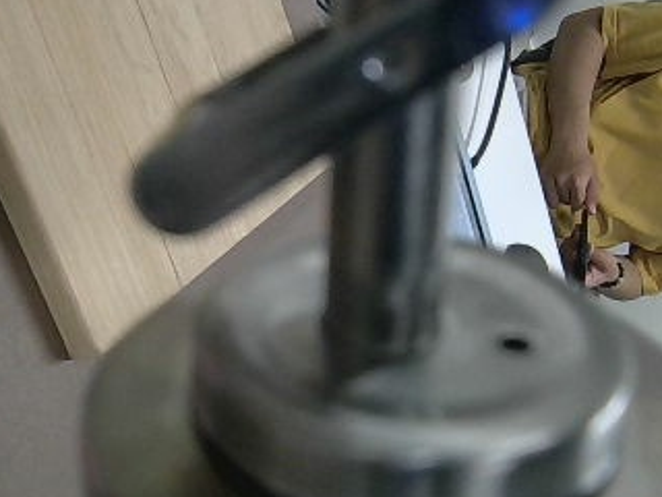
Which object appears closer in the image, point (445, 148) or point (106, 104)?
point (445, 148)

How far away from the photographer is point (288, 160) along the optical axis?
4.65 inches

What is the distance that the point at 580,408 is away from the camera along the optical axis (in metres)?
0.134

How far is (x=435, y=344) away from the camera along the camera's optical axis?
0.142 meters

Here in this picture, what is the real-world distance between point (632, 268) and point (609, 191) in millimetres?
186

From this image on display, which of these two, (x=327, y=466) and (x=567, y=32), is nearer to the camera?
(x=327, y=466)

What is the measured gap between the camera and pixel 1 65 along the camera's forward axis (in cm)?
35.5

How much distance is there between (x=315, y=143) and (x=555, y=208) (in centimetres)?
162.7

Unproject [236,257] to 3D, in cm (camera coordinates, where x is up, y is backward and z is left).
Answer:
(-0.5, -48.7, 4.8)

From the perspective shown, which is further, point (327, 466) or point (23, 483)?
point (23, 483)

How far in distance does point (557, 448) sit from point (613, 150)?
170.9 centimetres

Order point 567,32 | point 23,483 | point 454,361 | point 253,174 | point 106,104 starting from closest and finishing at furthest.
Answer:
point 253,174, point 454,361, point 23,483, point 106,104, point 567,32

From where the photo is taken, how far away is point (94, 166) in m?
0.391

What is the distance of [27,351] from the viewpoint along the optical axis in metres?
0.367

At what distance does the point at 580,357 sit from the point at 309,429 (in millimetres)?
45

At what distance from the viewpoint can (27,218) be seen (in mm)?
364

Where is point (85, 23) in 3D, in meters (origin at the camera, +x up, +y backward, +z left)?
(0.095, -0.399, 0.104)

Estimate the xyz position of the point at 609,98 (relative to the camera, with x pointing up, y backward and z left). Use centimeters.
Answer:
(26.4, -174.6, -48.8)

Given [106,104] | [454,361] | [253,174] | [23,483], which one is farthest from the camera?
[106,104]

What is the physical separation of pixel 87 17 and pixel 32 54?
0.135ft

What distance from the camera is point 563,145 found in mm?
1689

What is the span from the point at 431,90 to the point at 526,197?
114.8 centimetres

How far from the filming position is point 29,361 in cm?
36.7
